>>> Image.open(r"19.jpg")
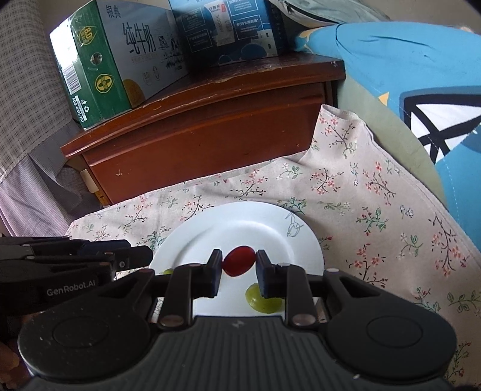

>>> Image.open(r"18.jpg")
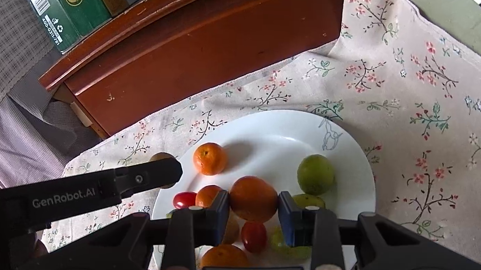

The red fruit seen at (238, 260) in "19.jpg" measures 23 millimetres across.
